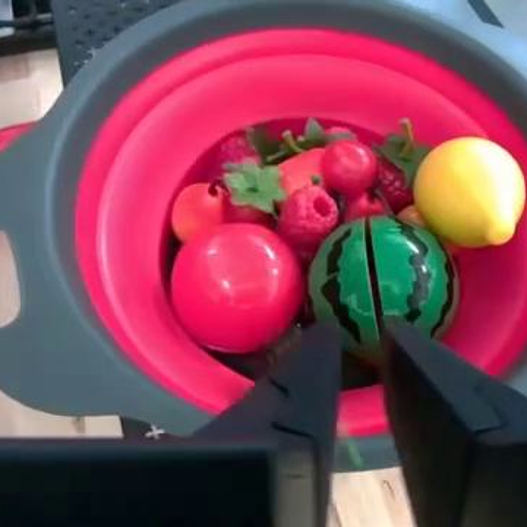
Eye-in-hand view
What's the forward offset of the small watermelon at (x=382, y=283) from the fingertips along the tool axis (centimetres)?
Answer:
5.9 centimetres forward.
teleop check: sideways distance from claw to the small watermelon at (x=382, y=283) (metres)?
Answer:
Around 0.011 metres right.
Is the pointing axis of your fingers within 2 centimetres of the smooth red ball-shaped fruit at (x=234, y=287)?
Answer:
No
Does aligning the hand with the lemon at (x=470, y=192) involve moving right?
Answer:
Yes
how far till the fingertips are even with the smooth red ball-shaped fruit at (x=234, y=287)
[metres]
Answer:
Approx. 0.070 metres.
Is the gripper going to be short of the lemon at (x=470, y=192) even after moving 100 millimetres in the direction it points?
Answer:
No
